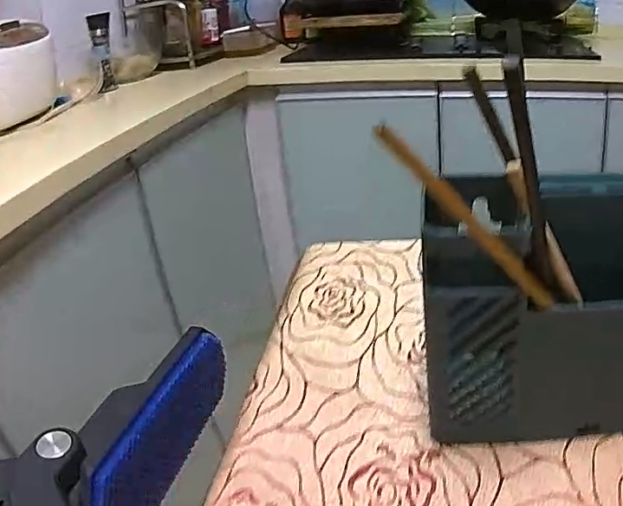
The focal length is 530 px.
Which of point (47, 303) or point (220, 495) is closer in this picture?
point (220, 495)

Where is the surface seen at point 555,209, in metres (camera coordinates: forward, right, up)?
(0.278, 0.137, 0.023)

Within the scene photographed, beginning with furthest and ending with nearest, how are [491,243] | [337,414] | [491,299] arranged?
[337,414], [491,299], [491,243]

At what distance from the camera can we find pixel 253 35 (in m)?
1.36

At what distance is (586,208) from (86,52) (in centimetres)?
120.8

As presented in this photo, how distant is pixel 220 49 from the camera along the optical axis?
4.599ft

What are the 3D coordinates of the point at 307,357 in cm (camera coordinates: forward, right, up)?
(43.9, -0.6, -8.6)

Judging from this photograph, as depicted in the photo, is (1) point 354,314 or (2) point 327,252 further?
(2) point 327,252

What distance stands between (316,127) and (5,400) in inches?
34.02

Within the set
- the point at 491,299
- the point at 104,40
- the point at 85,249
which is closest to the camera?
the point at 491,299

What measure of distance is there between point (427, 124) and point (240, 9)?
2.469ft

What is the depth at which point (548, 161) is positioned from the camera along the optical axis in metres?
1.06

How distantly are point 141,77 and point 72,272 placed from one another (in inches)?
28.09

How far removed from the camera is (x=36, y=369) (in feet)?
2.00

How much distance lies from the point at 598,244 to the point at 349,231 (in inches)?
39.48

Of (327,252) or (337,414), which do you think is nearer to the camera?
(337,414)

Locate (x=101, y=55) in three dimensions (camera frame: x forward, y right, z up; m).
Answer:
(1.099, -0.499, 0.423)

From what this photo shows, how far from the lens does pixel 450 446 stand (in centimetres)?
33.3

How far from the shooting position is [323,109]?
114.8cm

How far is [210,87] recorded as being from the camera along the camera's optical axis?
1.01m

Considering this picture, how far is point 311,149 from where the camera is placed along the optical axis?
1204 mm

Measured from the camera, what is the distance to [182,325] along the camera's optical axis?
97.4 cm

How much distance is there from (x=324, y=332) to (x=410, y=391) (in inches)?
4.20
